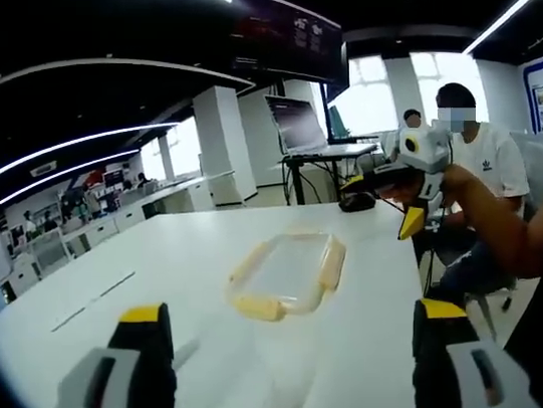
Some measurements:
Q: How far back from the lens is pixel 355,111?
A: 391.7 cm
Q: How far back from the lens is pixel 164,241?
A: 61.0 cm
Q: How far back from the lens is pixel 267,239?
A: 46.2 cm
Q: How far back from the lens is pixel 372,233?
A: 37.0 cm
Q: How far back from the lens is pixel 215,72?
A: 321.4 cm
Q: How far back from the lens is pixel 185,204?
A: 290.1 cm
